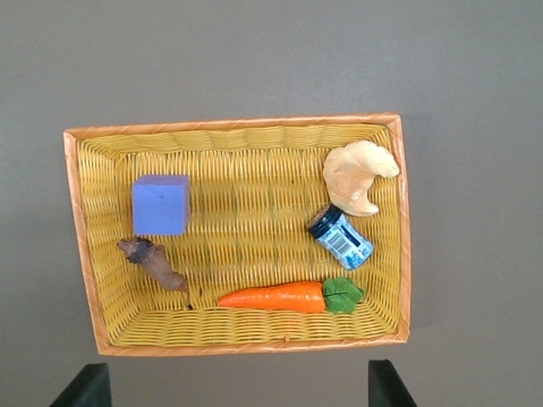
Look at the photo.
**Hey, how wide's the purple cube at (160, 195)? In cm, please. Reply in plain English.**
For the purple cube at (160, 195), the width is 6.5 cm.

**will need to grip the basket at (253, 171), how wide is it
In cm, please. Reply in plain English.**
Side to side, the width of the basket at (253, 171) is about 39.2 cm.

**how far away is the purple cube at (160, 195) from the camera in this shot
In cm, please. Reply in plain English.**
Seen from the camera, the purple cube at (160, 195) lies at a depth of 51.4 cm.

